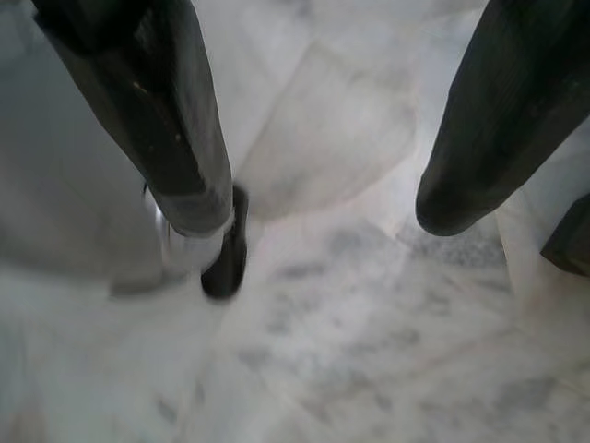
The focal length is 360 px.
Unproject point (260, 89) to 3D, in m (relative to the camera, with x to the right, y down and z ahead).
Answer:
(-0.064, -0.235, 0.624)

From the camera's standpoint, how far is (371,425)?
57.9 centimetres

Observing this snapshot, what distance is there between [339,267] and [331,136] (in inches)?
8.75

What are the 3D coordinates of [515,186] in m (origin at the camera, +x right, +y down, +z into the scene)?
(0.044, -0.008, 0.073)

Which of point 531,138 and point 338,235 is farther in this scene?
point 338,235

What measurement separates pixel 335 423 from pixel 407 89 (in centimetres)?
57.3

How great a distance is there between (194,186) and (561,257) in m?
0.636

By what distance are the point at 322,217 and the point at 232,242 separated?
15.3 cm

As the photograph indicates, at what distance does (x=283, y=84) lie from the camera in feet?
2.054

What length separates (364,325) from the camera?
0.592m

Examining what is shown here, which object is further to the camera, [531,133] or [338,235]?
[338,235]

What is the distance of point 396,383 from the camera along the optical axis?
1.921ft

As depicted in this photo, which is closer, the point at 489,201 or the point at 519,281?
the point at 489,201

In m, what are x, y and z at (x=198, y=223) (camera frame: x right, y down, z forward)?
(-0.024, 0.000, 0.089)

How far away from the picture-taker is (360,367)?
0.586 meters

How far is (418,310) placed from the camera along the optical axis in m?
0.596

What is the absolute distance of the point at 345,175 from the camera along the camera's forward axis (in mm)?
614

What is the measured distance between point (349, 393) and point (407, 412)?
99 millimetres

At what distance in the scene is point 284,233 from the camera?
0.603 meters

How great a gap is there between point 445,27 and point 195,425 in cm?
80.3

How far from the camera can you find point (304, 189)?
2.002 ft
